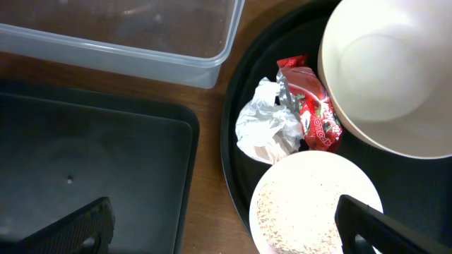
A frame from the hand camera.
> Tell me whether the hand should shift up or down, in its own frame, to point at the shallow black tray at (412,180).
It's down.
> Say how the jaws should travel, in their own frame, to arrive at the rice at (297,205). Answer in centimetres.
In the end effector's own frame, reaching the rice at (297,205) takes a move of 6.9 centimetres right, 9.3 centimetres down and 9.4 centimetres forward.
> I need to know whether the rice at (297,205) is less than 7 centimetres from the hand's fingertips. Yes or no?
No.
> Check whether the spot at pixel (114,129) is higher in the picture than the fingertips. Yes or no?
Yes.
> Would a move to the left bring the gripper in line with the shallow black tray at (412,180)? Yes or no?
No.
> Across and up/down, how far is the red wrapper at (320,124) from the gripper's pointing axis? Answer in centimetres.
The gripper should go 9.9 centimetres right and 3.0 centimetres down.
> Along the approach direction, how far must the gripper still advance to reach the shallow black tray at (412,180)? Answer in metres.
It's 0.144 metres.
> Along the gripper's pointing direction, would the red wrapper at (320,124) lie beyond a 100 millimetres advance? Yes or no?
Yes.
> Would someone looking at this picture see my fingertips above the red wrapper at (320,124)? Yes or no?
No.
